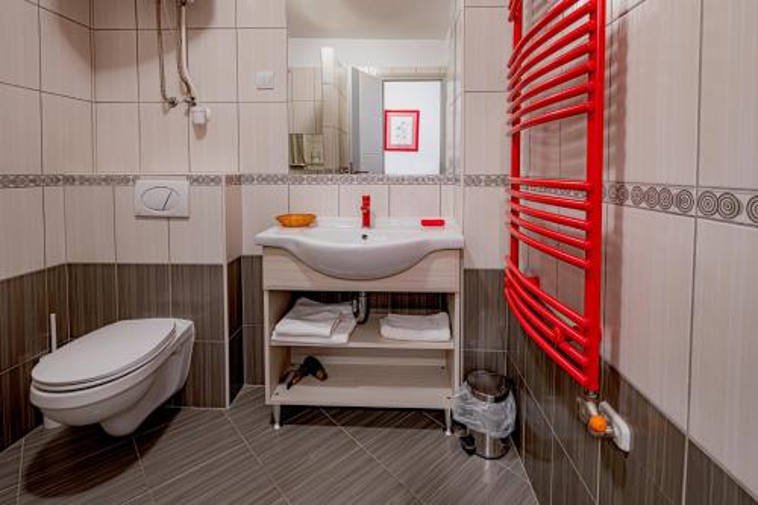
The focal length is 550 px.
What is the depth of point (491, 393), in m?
2.07
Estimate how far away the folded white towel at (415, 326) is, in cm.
223.0
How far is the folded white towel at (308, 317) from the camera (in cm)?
225.4
